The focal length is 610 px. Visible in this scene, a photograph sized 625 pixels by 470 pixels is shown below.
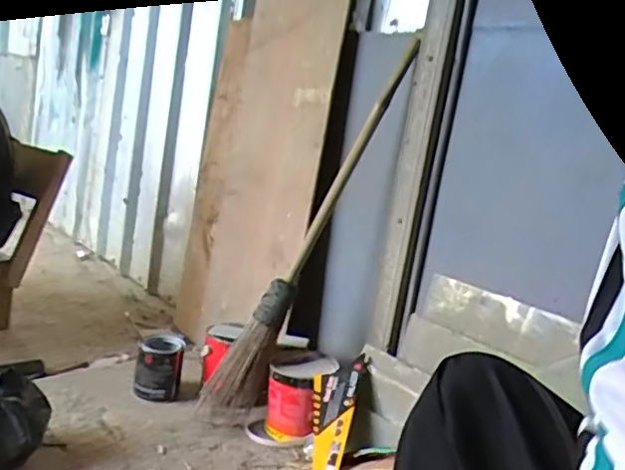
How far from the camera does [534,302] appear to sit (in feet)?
3.716

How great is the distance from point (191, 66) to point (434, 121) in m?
1.421

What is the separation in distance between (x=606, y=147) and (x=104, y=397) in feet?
3.838

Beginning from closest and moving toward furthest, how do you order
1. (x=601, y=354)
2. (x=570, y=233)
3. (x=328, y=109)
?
1. (x=601, y=354)
2. (x=570, y=233)
3. (x=328, y=109)

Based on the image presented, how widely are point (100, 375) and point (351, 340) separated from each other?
0.608 m

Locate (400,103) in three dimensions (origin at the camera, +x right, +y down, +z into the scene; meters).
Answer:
(0.193, -0.290, 1.333)

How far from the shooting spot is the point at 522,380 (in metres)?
0.529

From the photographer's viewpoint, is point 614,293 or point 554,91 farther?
point 554,91

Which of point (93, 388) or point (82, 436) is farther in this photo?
point (93, 388)

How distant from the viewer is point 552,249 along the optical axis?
1.170 metres

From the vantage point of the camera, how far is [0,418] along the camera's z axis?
41.31 inches

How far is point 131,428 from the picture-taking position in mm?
1269

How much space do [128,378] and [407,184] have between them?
79.6cm

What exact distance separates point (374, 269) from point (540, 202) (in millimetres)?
410

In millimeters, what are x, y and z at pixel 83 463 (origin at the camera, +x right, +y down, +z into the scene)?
(-434, 432, 1148)

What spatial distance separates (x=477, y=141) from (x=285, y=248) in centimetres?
55.1

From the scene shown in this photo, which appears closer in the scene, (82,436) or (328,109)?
(82,436)

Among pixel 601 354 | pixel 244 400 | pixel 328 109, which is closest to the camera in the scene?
pixel 601 354

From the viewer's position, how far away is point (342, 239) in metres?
1.393

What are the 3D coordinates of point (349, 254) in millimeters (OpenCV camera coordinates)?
(86, 45, 1405)

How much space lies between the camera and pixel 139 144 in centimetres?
266.1

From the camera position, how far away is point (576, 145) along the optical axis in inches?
46.49

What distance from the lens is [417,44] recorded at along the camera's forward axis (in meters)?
1.353
